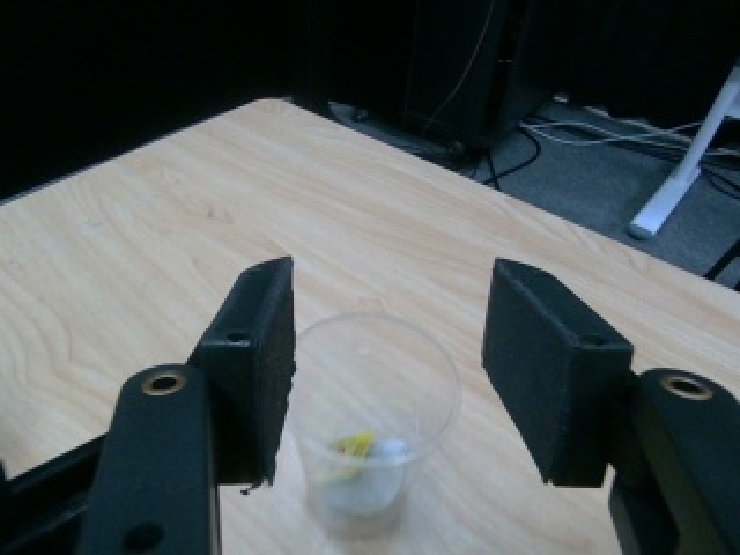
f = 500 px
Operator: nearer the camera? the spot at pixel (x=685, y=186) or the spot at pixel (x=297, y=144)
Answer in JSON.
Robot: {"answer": "spot at pixel (x=297, y=144)"}
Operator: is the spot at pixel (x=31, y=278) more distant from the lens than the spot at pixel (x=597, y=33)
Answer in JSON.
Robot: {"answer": false}
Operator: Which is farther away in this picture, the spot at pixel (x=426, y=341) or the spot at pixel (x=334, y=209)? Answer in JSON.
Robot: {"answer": "spot at pixel (x=334, y=209)"}
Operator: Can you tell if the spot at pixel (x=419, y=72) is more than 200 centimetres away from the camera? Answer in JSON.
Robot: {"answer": false}
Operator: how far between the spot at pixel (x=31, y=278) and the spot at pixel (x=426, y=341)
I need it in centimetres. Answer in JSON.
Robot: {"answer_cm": 30.2}
